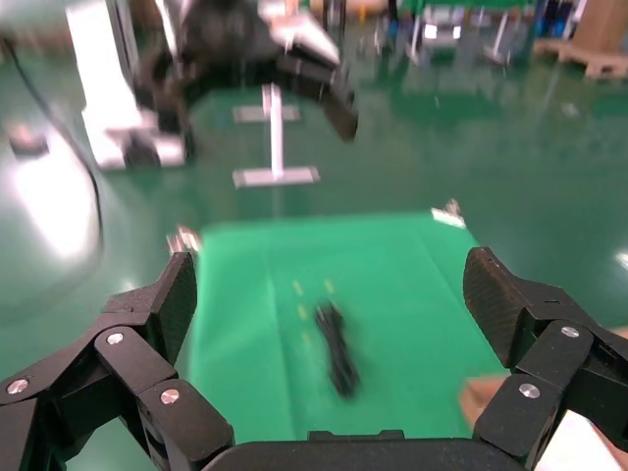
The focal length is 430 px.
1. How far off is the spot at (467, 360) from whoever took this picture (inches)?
Roughly 25.2 in
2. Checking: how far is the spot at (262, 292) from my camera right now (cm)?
Roughly 73.3 cm
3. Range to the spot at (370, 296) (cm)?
Roughly 73.8 cm
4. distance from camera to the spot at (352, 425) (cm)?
Roughly 55.3 cm
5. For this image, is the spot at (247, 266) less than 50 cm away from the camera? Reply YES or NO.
NO
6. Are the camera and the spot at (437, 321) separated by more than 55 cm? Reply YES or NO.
YES
